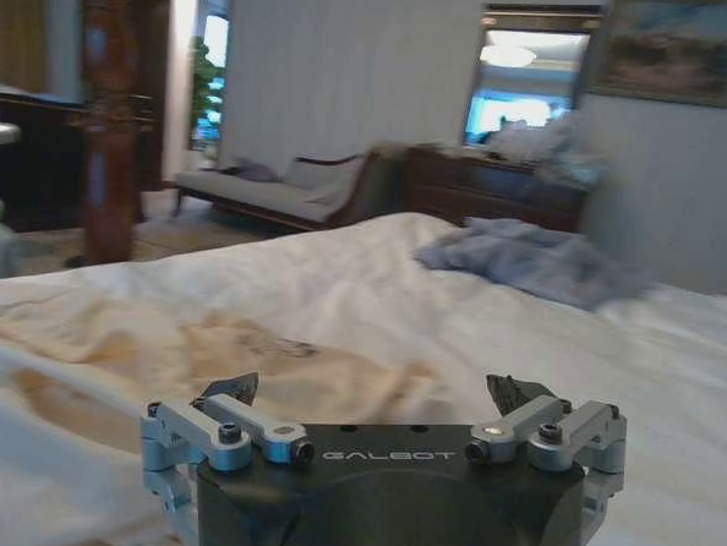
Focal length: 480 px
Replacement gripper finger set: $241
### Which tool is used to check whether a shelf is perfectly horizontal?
A spirit level

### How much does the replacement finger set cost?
$241

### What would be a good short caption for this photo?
Robot gripper over a rumpled bed

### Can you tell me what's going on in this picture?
A robot gripper is held over a bed with rumpled pale bedding and some crumpled cloths, in a room with a chaise, a dark wooden chest and a mirror.

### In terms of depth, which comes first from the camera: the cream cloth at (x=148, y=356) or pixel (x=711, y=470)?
the cream cloth at (x=148, y=356)

